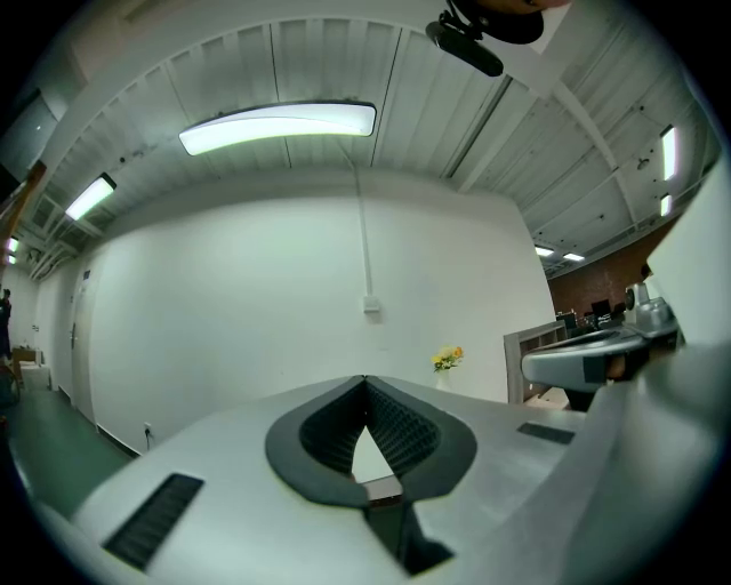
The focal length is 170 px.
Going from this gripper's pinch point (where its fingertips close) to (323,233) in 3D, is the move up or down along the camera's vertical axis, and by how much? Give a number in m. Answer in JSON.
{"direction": "up", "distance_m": 0.458}

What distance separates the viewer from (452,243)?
1.284 meters

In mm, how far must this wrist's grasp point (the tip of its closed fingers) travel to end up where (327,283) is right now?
964

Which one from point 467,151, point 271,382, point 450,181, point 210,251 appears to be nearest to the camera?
point 271,382

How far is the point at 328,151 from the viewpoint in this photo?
1211mm

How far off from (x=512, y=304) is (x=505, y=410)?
1710 mm

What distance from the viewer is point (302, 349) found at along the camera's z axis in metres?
0.912

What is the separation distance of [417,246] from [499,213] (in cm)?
130.1

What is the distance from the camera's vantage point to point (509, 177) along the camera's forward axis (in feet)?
4.766

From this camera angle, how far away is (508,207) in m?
1.642

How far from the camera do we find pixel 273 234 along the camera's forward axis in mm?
1075

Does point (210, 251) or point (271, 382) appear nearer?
point (271, 382)

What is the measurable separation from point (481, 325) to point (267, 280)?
4.945 ft

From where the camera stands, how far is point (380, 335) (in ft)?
3.281

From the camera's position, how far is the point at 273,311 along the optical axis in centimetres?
94.3

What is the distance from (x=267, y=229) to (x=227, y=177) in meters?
0.864

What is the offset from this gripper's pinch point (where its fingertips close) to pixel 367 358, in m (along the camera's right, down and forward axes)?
(-0.003, 0.323, 0.843)

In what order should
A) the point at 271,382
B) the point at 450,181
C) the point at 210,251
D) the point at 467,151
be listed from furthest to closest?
the point at 450,181 > the point at 467,151 > the point at 210,251 > the point at 271,382

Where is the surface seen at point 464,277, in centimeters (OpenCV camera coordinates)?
(74.9, -12.0, 121.6)

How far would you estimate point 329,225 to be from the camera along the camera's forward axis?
1154mm

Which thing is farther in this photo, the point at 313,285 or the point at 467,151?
the point at 467,151

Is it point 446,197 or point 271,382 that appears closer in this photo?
point 271,382

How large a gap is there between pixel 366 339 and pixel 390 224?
0.844 meters

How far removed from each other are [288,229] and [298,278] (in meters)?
0.385

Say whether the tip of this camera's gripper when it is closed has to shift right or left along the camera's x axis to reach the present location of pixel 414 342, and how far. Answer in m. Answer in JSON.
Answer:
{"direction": "right", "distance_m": 0.285}

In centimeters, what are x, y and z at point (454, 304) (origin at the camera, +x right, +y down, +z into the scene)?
(61.6, 8.4, 113.6)

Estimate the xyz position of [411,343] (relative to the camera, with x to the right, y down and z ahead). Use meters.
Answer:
(0.277, 0.311, 1.015)
